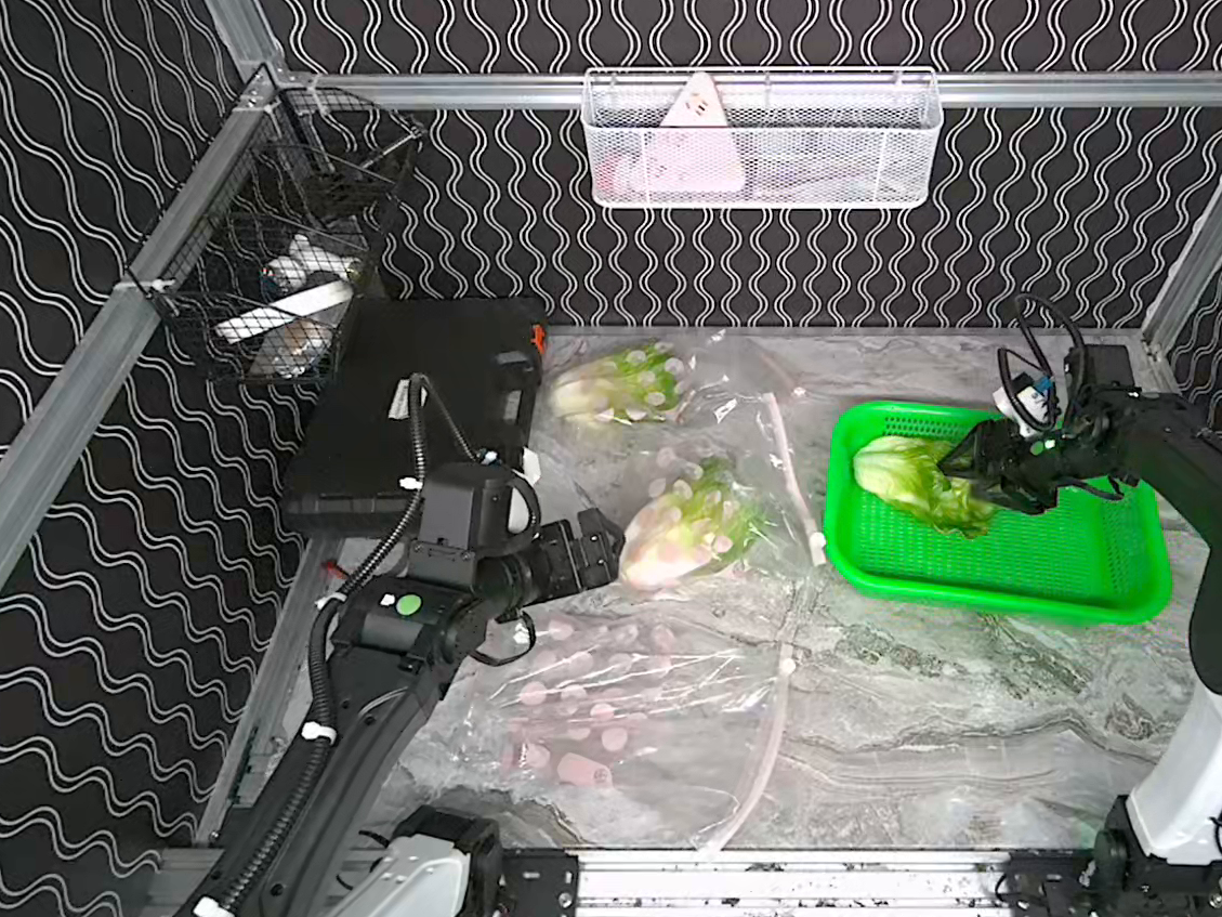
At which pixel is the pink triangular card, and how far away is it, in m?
(674, 162), 0.893 m
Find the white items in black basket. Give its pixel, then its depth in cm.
(297, 317), 73.7 cm
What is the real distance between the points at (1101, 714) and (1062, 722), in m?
0.04
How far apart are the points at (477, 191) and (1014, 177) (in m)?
0.72
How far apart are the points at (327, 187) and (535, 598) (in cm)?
59.2
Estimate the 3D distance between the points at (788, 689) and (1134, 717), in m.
0.37
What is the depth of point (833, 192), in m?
0.92
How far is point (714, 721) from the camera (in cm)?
87.3
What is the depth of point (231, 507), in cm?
88.3
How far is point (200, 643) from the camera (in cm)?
83.6
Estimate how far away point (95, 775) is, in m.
0.70
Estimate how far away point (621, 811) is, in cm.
81.4
